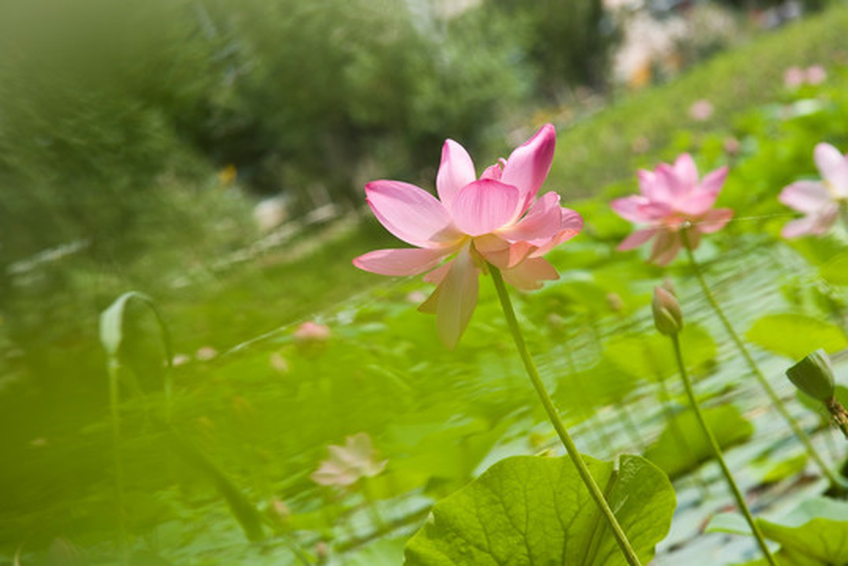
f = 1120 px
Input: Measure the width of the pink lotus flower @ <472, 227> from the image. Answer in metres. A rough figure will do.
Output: 0.18
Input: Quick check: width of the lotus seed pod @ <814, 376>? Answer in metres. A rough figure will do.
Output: 0.04
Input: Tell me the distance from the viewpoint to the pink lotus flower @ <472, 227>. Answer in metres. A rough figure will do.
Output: 0.93
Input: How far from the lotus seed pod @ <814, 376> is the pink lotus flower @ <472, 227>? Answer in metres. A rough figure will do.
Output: 0.33
